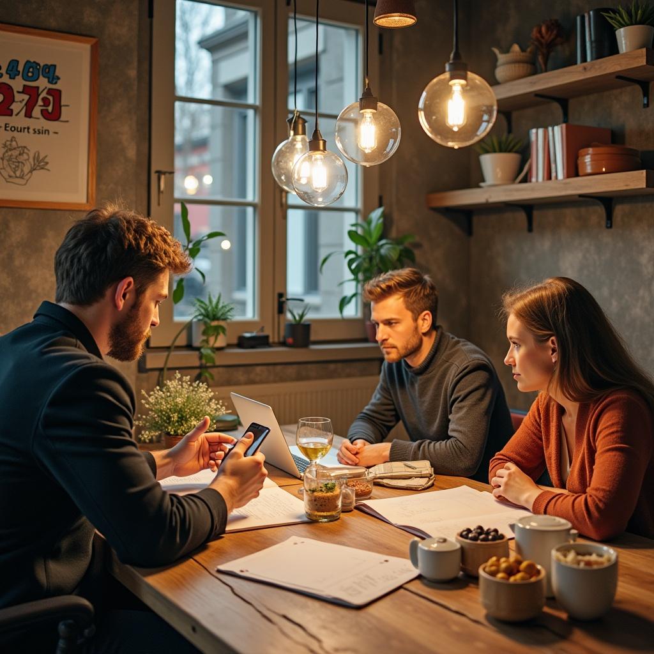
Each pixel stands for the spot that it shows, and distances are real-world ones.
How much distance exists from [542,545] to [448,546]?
0.16 metres

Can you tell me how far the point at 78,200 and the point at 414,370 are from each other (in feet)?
5.34

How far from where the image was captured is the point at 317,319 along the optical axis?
13.9ft

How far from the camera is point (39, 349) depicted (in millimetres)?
1516

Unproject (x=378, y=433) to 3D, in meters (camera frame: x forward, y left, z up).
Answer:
(2.79, -0.19, -0.38)

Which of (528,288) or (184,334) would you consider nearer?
(528,288)

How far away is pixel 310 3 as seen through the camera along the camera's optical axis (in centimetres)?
405

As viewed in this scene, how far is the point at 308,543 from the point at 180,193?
259cm

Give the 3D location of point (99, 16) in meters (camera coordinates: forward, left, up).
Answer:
(3.25, 0.96, 1.31)

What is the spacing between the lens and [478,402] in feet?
7.82

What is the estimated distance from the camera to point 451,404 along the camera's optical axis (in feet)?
8.16

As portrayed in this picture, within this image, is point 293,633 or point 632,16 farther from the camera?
point 632,16

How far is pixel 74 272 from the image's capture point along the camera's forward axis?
1.65 m

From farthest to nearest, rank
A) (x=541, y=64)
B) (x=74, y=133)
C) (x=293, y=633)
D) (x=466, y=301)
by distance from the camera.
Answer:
(x=466, y=301) > (x=541, y=64) > (x=74, y=133) > (x=293, y=633)

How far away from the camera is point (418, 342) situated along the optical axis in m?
2.67

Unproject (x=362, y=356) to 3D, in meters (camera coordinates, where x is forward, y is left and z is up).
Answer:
(4.17, -0.19, -0.16)

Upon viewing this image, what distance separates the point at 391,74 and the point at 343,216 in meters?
0.83

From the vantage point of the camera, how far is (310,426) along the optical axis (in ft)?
6.66

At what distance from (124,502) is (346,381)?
2.79 m

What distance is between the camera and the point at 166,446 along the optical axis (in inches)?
100

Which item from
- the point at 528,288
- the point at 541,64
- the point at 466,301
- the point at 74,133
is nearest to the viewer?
the point at 528,288

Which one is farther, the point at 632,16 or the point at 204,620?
the point at 632,16

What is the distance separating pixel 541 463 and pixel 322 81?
3.06 m
